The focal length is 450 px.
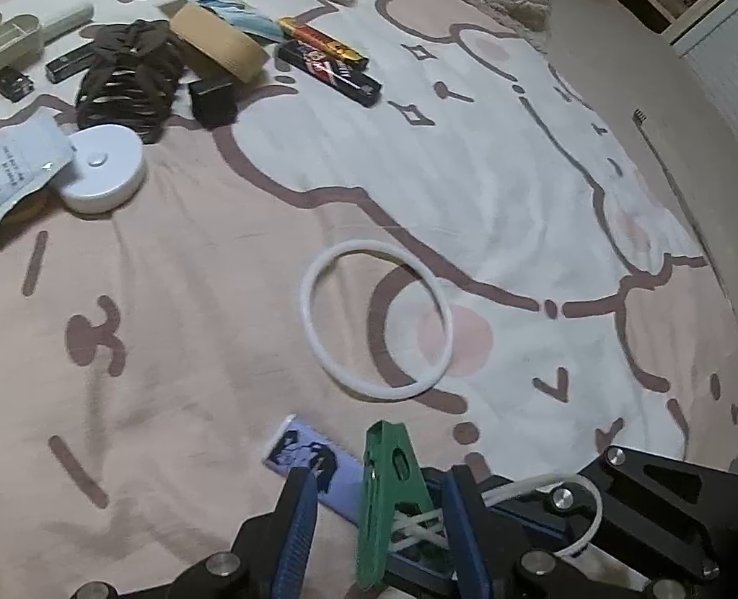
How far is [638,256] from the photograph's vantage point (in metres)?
0.327

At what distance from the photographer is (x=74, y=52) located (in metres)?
0.221

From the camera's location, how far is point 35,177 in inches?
6.58

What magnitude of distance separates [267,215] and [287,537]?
170 mm

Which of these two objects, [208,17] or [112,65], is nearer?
[112,65]

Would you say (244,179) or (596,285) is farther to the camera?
(596,285)

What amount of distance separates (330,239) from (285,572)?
17.4 cm

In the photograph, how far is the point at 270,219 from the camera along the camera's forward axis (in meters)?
0.220

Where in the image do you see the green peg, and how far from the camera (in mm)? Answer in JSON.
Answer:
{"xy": [392, 508], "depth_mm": 116}

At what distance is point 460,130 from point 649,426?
251 millimetres

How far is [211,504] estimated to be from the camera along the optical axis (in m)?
0.152

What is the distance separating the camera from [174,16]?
23.5 centimetres

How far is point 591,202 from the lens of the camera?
1.099 feet

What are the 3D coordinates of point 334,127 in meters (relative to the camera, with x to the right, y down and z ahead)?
(-0.022, -0.109, 0.266)

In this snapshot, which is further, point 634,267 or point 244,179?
point 634,267

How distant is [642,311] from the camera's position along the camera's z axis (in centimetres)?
29.5

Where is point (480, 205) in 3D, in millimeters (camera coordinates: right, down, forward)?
(73, -64, 284)

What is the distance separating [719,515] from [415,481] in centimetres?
11.1
